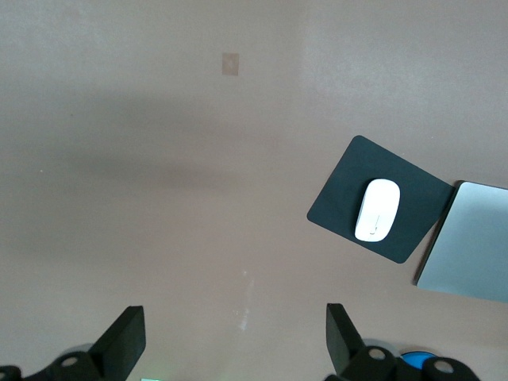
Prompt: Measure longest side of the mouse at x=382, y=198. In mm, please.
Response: Somewhere around 110 mm.

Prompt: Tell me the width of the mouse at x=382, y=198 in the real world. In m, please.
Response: Best guess: 0.059 m.

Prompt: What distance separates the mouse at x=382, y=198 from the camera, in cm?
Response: The depth is 49.2 cm.

